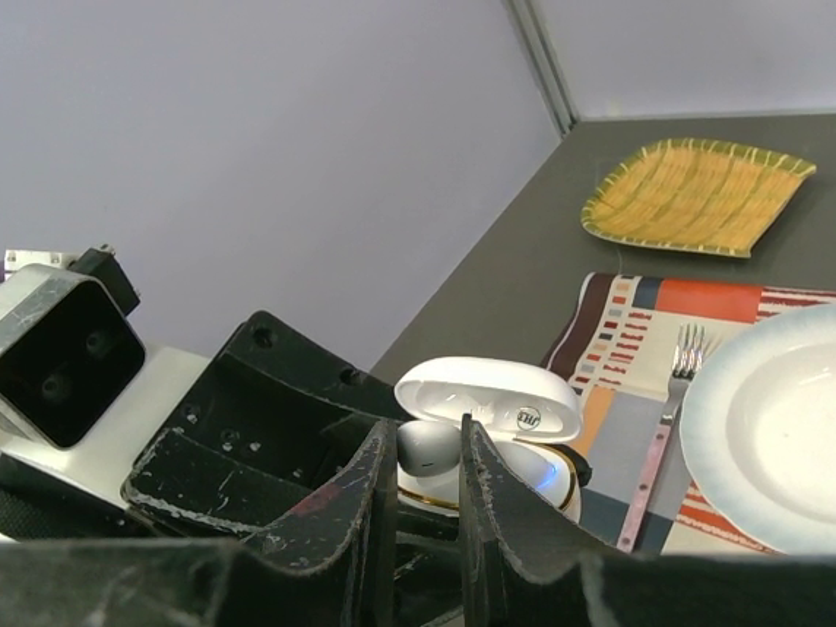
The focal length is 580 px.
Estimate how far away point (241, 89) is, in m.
0.596
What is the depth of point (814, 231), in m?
0.537
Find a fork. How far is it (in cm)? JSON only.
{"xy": [689, 350], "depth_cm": 51.1}
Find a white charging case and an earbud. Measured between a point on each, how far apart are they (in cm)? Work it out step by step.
White charging case: pixel (523, 405), depth: about 15.1 cm
Earbud: pixel (428, 445), depth: about 14.4 cm
Difference in the image plane: about 2.7 cm
Depth difference = 15.1 - 14.4 = 0.7 cm
Straight-line distance = sqrt(difference in the image plane^2 + depth difference^2) = sqrt(2.7^2 + 0.7^2) = 2.8 cm
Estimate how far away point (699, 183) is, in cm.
63.6
